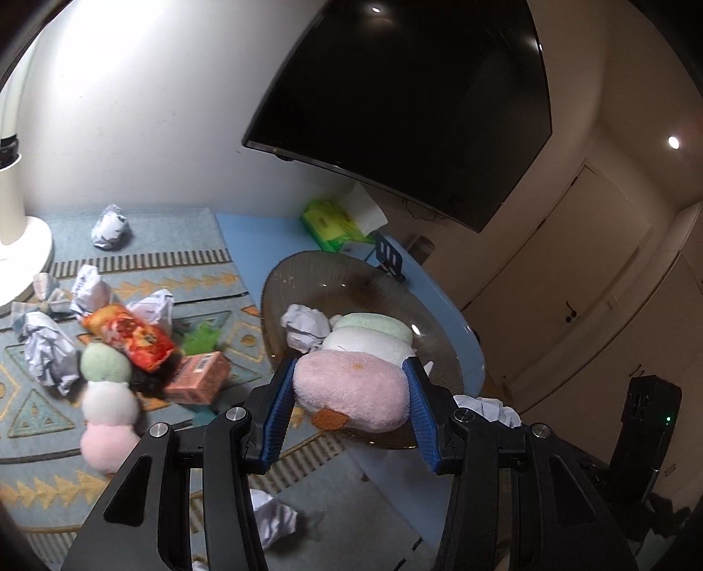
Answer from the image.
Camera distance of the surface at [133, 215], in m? Measured from the camera, the surface at [133, 215] is 0.288 m away.
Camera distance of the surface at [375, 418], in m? Measured from the camera, the surface at [375, 418] is 0.095 m away.
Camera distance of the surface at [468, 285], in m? Measured from the camera, the surface at [468, 285] is 2.065 m away.
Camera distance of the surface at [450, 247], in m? Measured from the camera, the surface at [450, 247] is 1.182 m away.
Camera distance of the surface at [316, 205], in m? Measured from the camera, the surface at [316, 205] is 0.518 m away.
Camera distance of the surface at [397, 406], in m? Measured from the camera, the surface at [397, 406] is 0.098 m away.
